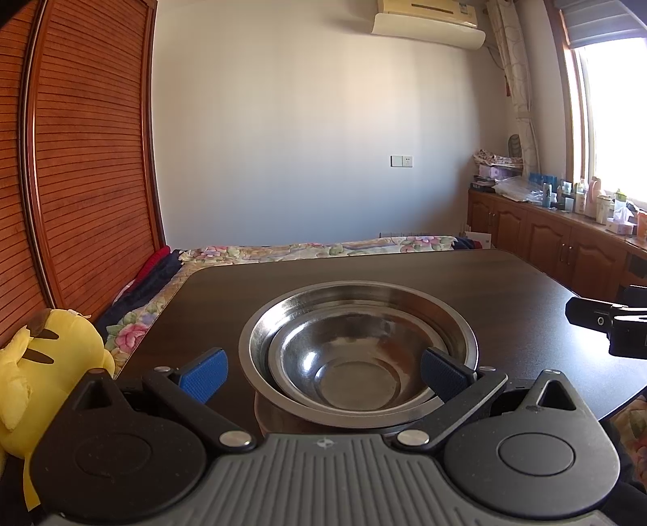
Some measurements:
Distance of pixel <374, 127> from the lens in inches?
78.8 in
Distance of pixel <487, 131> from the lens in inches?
78.9 in
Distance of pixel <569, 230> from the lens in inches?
45.7 in
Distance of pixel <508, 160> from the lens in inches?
71.3 in
